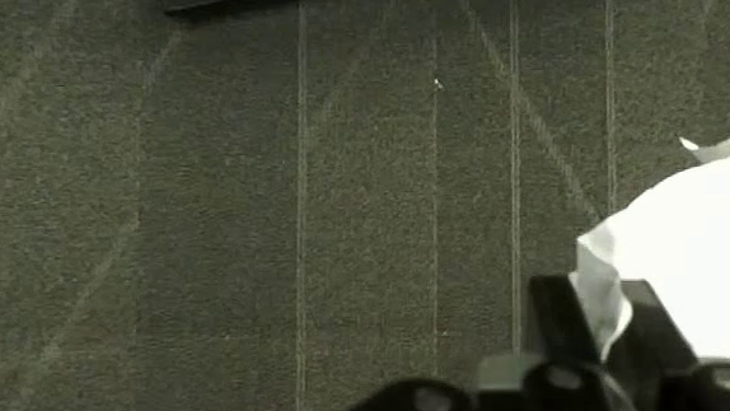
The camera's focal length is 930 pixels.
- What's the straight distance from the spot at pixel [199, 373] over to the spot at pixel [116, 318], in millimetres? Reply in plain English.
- About 98 millimetres apart.
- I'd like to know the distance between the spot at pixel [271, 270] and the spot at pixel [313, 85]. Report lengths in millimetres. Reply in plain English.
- I get 196 millimetres.
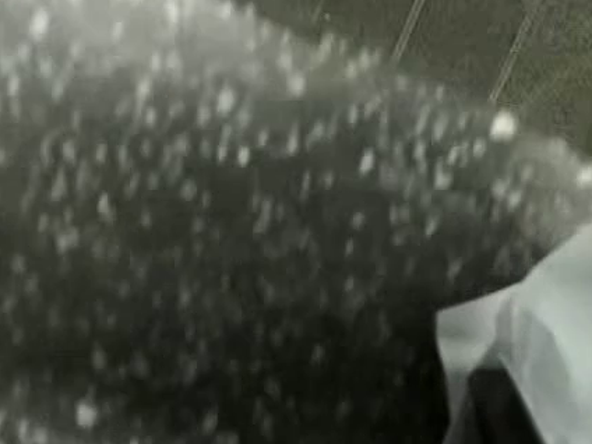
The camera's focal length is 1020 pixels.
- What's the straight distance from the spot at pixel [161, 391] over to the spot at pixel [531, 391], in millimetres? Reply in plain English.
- About 60 millimetres apart.
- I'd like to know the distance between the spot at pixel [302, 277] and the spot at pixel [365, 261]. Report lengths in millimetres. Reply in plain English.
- I get 11 millimetres.
